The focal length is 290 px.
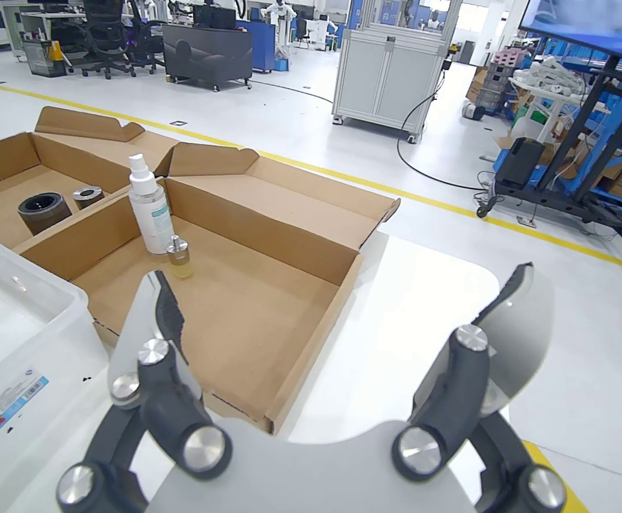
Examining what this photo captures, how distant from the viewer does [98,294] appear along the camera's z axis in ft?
1.164

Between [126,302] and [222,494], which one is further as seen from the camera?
[126,302]

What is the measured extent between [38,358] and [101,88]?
402.2 cm

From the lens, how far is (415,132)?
2614 mm

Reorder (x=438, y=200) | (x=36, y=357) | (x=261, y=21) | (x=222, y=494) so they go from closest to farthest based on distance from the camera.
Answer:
1. (x=222, y=494)
2. (x=36, y=357)
3. (x=438, y=200)
4. (x=261, y=21)

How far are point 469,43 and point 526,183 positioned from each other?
486.0 cm

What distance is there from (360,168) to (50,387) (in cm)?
215.4

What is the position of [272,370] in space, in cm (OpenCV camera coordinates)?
(-4.3, 12.1, 30.9)

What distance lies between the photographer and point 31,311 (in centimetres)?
33.0

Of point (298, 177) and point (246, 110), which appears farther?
point (246, 110)

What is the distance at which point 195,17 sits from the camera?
3206 millimetres

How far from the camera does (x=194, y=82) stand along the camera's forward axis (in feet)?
11.790

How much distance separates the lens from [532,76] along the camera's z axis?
1798mm

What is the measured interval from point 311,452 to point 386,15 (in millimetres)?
3441

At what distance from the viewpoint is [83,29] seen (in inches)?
123.12

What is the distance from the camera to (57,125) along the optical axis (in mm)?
558

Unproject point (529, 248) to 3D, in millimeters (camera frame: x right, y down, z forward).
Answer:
(1279, -45, 1584)

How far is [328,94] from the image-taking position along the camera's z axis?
3.947 metres

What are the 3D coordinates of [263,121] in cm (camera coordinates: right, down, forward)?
(-47.5, -130.4, 276.0)

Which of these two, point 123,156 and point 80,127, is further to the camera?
point 80,127

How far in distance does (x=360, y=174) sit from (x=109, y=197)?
1.874m

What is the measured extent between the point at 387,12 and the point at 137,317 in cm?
342.0

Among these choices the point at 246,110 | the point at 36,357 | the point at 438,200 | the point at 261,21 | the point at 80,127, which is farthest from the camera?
the point at 261,21
